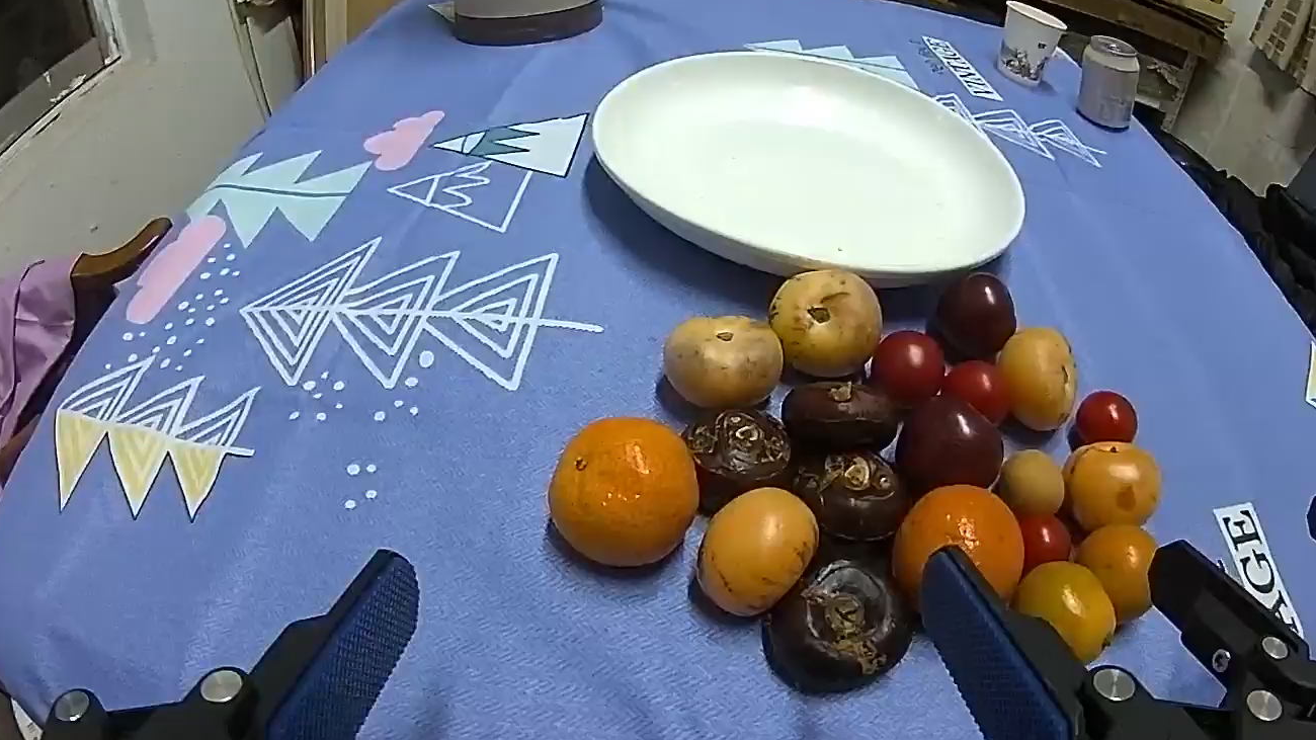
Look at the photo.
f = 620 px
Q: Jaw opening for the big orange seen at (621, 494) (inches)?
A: ~1.8 inches
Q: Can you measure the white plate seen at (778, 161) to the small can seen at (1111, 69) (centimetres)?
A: ~42.5 centimetres
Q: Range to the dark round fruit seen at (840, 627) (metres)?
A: ~0.167 metres
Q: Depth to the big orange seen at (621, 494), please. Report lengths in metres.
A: ~0.177 metres
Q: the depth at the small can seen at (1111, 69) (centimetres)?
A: ~45.5 centimetres
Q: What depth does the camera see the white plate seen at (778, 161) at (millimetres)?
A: ~365 millimetres
